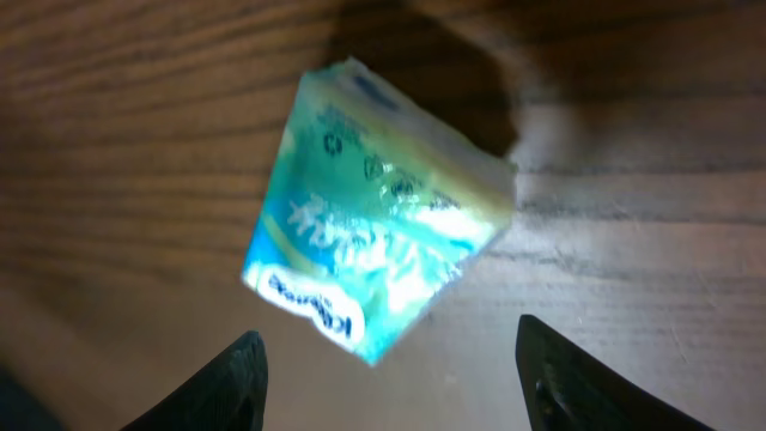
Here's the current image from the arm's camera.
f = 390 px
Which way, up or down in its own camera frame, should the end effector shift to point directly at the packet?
Head up to aim at the packet.

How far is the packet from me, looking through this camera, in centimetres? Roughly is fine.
Looks like 8 centimetres.

